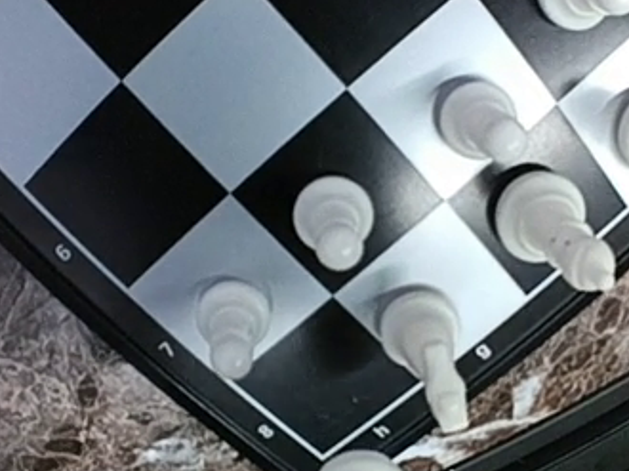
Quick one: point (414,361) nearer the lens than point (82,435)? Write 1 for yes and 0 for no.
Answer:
1
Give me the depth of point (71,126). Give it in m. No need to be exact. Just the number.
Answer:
0.12
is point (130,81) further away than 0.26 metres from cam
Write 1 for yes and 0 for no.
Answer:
0
